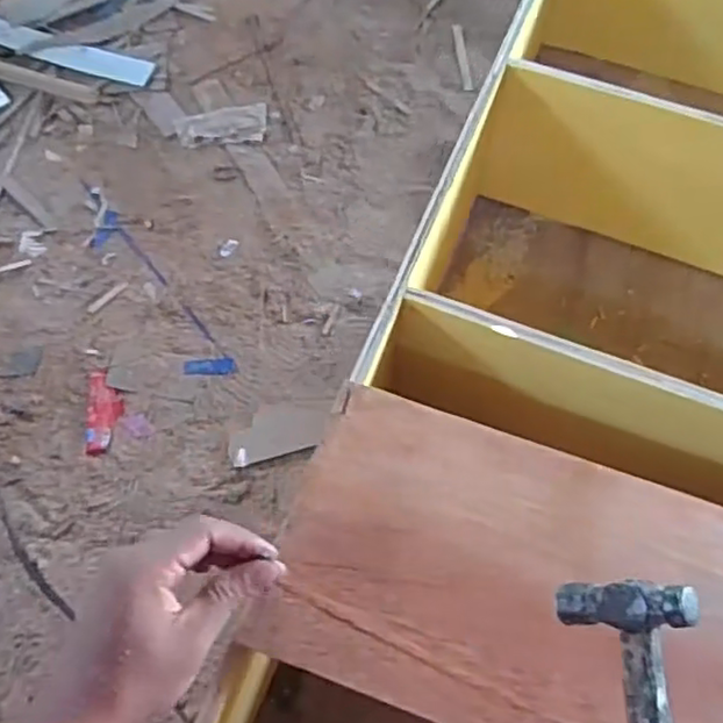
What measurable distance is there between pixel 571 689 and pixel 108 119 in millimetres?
2069

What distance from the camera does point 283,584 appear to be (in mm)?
493

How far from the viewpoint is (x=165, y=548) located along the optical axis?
1.377ft

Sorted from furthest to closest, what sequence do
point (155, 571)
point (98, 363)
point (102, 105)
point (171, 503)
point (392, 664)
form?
point (102, 105)
point (98, 363)
point (171, 503)
point (392, 664)
point (155, 571)

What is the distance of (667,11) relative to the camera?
1.018m

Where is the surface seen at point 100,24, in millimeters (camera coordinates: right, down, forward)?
(-795, -1026, 2295)

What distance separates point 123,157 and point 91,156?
91 mm

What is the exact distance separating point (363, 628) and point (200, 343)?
4.388ft

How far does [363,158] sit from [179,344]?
28.76 inches

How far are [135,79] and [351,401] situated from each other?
1.980m

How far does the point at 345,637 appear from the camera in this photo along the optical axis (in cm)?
47.5

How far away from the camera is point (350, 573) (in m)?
0.503

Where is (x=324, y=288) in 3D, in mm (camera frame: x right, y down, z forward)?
(-90, -179, 1853)

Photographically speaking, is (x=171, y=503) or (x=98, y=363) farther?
(x=98, y=363)

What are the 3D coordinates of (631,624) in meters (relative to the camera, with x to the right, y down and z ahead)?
(0.145, 0.142, 0.405)

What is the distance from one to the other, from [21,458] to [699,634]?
57.82 inches

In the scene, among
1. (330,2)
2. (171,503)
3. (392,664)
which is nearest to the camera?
(392,664)

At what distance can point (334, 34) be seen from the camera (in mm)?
2323

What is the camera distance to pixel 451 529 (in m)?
0.508

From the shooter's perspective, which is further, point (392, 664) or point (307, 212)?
point (307, 212)

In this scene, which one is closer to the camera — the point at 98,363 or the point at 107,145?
the point at 98,363

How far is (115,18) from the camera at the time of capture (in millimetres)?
2315

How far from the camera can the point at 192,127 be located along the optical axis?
2107 millimetres
